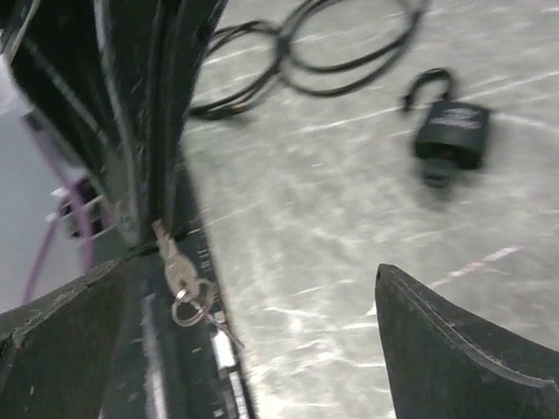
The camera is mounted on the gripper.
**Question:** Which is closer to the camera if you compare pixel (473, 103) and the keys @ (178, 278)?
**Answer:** the keys @ (178, 278)

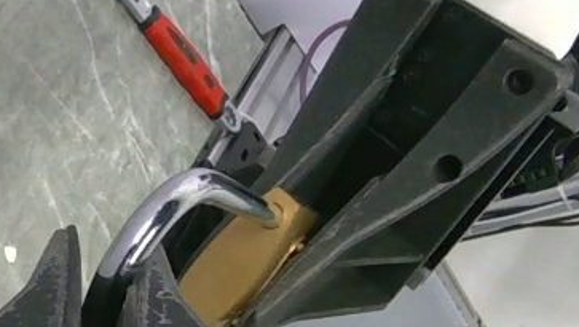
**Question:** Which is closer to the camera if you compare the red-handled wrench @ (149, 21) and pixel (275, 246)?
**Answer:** pixel (275, 246)

